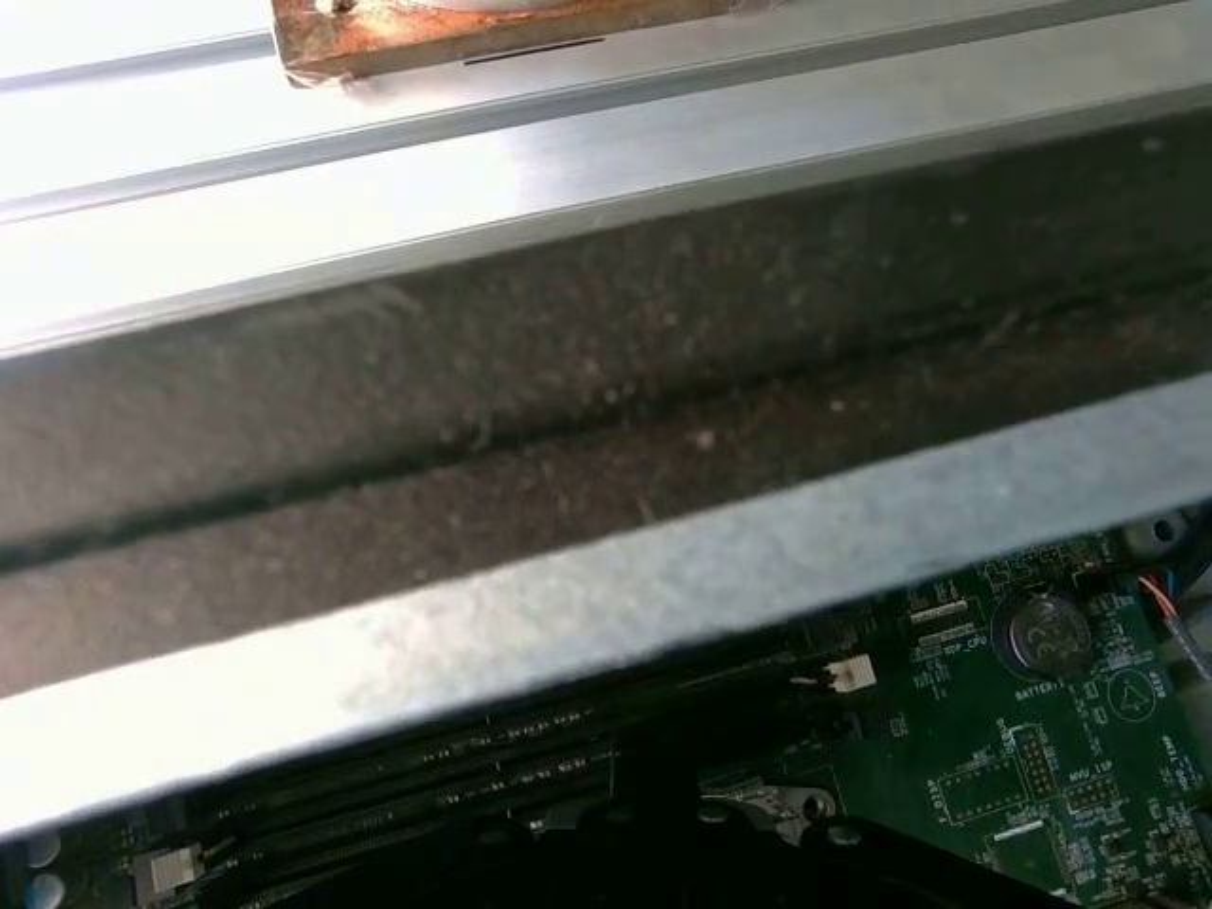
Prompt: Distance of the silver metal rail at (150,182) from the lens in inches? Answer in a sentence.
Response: It's 8.4 in away.

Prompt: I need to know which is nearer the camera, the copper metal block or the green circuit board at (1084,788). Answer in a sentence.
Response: It's the green circuit board.

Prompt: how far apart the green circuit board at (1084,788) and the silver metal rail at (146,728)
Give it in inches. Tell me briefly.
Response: About 8.2 in apart.

